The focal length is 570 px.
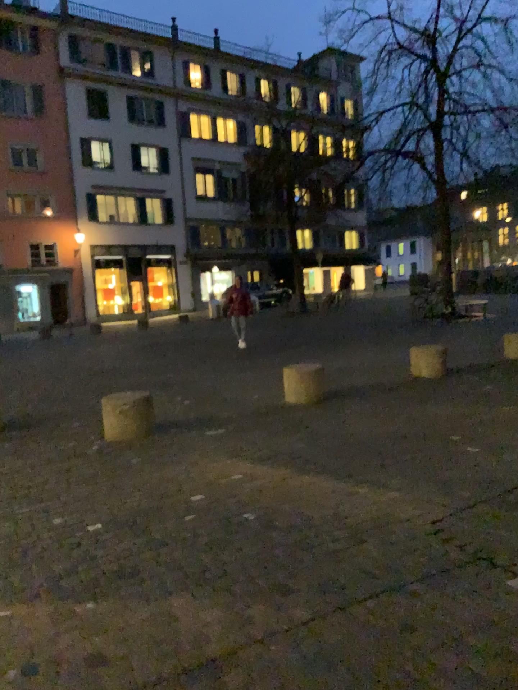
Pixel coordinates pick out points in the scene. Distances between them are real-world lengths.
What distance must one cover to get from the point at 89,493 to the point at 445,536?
7.77 feet

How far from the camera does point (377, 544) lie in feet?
9.64

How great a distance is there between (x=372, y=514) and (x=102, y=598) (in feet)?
5.15

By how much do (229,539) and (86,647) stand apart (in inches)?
39.8

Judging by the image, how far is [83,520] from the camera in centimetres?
349

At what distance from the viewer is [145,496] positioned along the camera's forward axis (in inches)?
151

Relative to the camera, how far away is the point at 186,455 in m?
4.75

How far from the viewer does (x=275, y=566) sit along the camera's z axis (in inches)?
108

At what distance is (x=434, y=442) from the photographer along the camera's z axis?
4.78m

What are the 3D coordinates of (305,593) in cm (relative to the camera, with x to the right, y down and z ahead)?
(20, 110, 247)

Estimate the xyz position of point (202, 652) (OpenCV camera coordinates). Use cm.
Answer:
(-20, 115, 210)

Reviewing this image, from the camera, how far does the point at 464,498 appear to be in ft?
11.5

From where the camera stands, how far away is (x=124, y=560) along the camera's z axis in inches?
114

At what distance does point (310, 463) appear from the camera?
4.39m

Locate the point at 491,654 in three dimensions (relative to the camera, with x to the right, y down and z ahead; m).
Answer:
(0.80, 1.09, 1.98)
